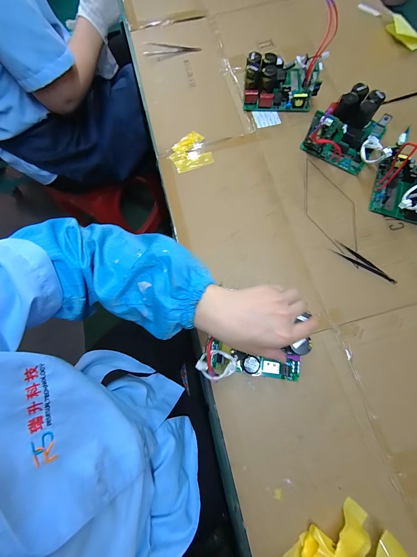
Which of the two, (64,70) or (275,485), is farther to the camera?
(64,70)

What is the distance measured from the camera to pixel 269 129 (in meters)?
0.492

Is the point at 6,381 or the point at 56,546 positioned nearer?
the point at 56,546

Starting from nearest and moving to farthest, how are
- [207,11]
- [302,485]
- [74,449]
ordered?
[74,449] → [302,485] → [207,11]

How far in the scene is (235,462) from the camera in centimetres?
31.9

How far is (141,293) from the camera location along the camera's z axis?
27.6cm

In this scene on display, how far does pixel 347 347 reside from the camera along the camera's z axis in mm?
356

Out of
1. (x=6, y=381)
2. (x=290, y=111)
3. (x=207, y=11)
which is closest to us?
(x=6, y=381)

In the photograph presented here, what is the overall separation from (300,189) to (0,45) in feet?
1.919

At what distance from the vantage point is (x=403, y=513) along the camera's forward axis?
294 mm

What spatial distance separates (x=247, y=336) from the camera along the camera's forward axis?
0.832ft

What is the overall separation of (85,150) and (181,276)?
0.592 metres

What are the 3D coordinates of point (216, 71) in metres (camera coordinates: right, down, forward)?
(0.018, -0.468, 0.541)

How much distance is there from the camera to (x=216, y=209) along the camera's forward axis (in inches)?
16.94

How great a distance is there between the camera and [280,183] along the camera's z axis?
1.458ft

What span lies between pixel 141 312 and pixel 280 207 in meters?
0.309

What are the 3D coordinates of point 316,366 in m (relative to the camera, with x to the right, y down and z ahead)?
(0.159, 0.130, 0.350)

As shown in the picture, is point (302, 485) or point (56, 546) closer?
point (56, 546)

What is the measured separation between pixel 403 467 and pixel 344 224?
35.6 cm

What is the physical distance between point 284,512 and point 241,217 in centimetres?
42.3

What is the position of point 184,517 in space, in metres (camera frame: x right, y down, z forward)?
(-0.037, 0.367, 0.366)

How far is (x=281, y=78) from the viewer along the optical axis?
49.9 centimetres

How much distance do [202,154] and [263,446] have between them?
498 mm
